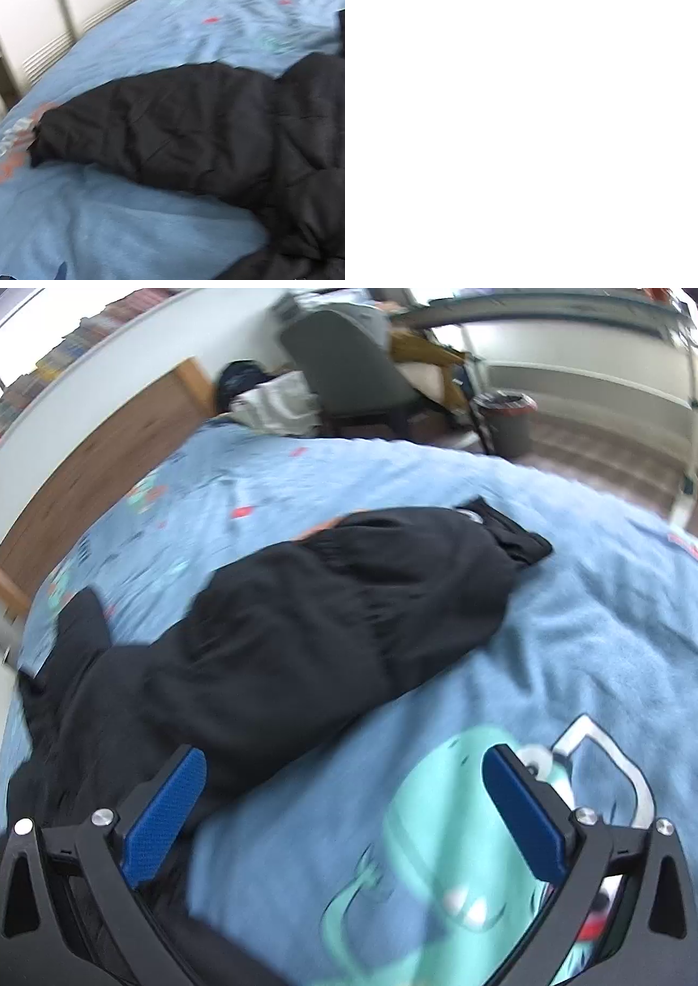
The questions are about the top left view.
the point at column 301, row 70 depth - 0.40 m.
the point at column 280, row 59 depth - 0.52 m.
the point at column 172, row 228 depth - 0.29 m.
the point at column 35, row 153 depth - 0.40 m.
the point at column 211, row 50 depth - 0.58 m.
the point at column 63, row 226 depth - 0.33 m.
